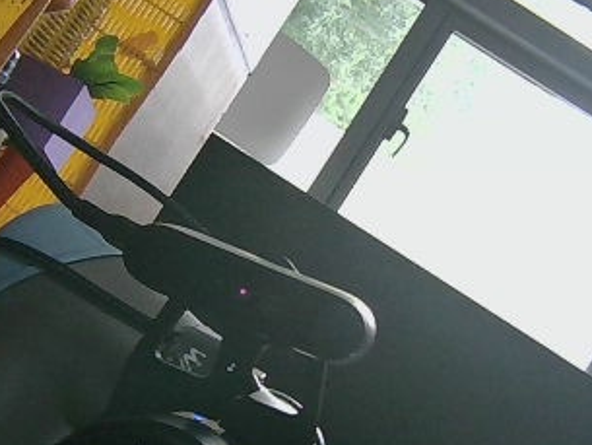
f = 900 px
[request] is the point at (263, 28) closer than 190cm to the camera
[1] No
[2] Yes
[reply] [2] Yes
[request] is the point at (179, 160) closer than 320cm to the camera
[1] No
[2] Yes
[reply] [2] Yes
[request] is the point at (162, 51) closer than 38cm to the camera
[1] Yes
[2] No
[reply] [2] No
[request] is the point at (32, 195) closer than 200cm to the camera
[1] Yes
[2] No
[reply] [1] Yes
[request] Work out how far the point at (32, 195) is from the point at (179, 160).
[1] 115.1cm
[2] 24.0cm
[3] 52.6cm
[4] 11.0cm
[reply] [3] 52.6cm
